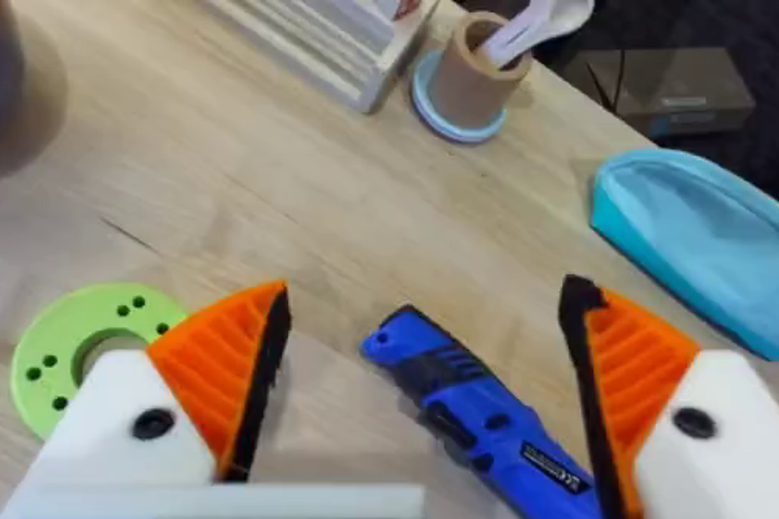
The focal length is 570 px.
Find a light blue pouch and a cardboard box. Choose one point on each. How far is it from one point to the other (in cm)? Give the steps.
Light blue pouch: at (729, 250), depth ≈ 42.5 cm
Cardboard box: at (684, 95), depth ≈ 180.5 cm
Difference in the image plane ≈ 82.8 cm
Depth difference = 180.5 - 42.5 = 138.0 cm
Distance = sqrt(difference in the image plane^2 + depth difference^2) = sqrt(82.8^2 + 138.0^2) = 160.9 cm
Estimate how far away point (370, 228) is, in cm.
38.6
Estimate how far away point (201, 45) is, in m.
0.384
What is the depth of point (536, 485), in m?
0.324
